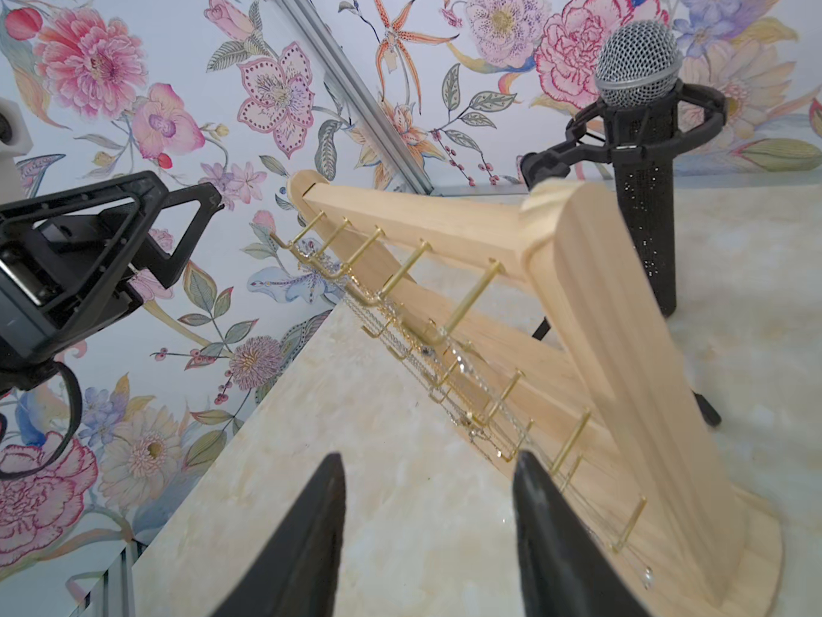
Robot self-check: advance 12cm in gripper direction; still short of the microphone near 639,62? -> Yes
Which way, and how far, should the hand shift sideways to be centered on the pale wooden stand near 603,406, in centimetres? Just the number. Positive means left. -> -5.5
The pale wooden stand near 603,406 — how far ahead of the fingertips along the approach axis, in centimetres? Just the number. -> 3.2
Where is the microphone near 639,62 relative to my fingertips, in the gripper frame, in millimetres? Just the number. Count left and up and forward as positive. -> (-129, 73, 209)
